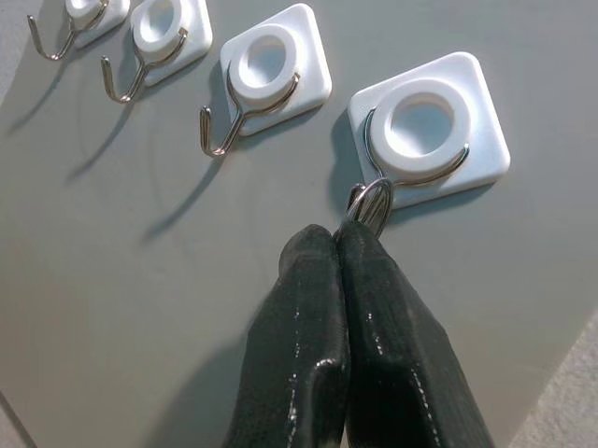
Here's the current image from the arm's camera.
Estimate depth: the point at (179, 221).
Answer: 15.2 cm
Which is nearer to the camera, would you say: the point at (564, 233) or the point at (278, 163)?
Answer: the point at (564, 233)
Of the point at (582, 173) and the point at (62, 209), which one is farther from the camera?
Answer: the point at (62, 209)
